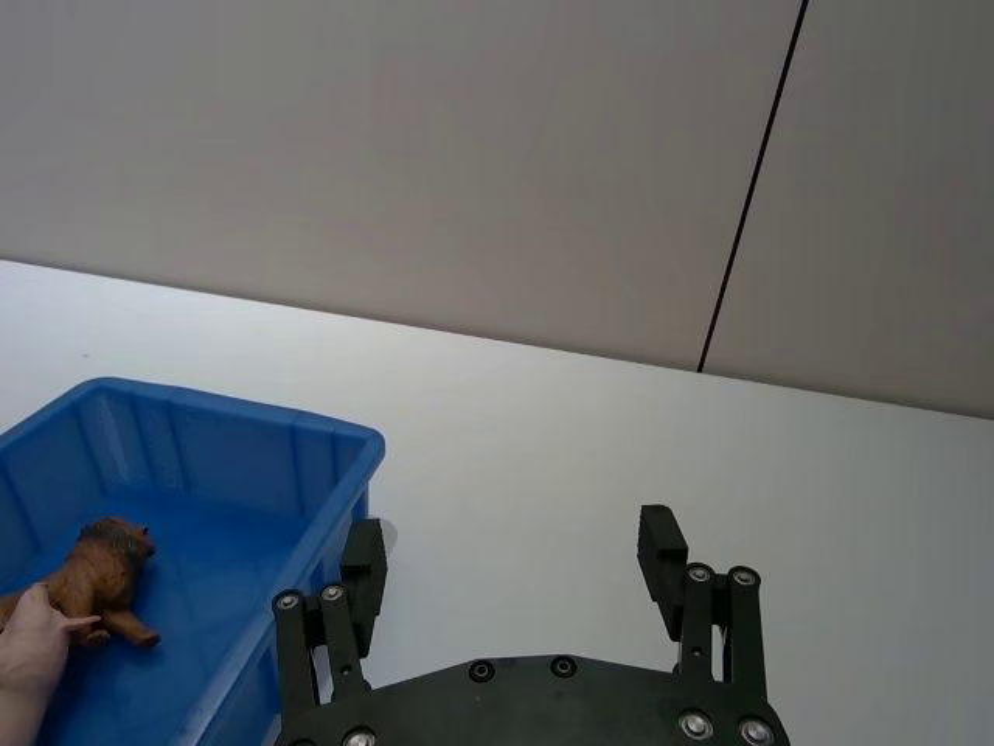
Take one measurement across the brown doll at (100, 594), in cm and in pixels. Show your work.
Real size ~ 5.9 cm
Endpoints: (97, 521), (103, 642)
Apparent size = sqrt((103 - 97)**2 + (642 - 521)**2) = 121 px
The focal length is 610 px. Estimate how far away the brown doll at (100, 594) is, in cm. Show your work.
Distance from the camera = focal length * real size / apparent size = 610 * 5.9 / 121 = 29.7 cm
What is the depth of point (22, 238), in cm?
62.4
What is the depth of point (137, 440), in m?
0.356
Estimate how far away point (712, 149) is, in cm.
46.8
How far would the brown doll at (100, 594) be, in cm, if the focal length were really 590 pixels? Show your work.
Distance from the camera = focal length * real size / apparent size = 590 * 5.9 / 121 = 28.8 cm
